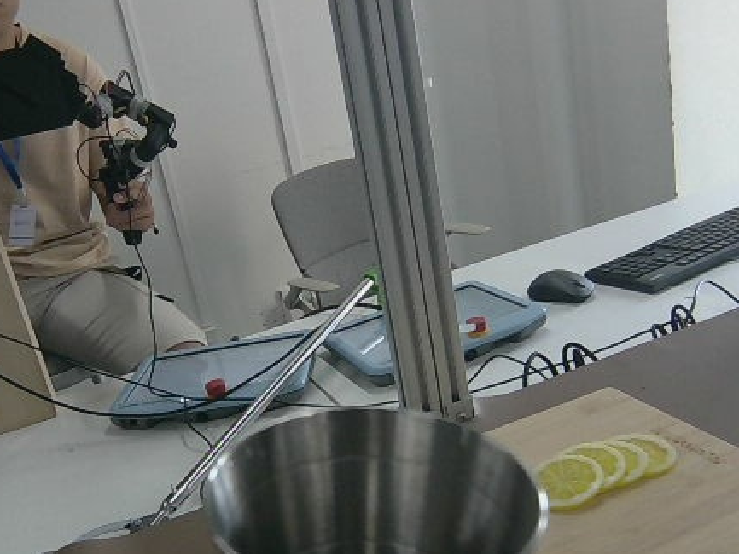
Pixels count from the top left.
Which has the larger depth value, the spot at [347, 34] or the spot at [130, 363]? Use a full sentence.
Of the pair the spot at [347, 34] and the spot at [130, 363], the one farther out is the spot at [130, 363].
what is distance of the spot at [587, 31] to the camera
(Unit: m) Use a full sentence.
The distance from the camera to the spot at [587, 31] is 2.63 meters.
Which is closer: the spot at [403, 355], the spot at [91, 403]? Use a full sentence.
In the comparison between the spot at [403, 355] and the spot at [91, 403], the closer to the camera is the spot at [403, 355].
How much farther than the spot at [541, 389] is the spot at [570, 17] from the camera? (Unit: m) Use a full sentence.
Relative to the spot at [541, 389], the spot at [570, 17] is further back by 1.87 meters.
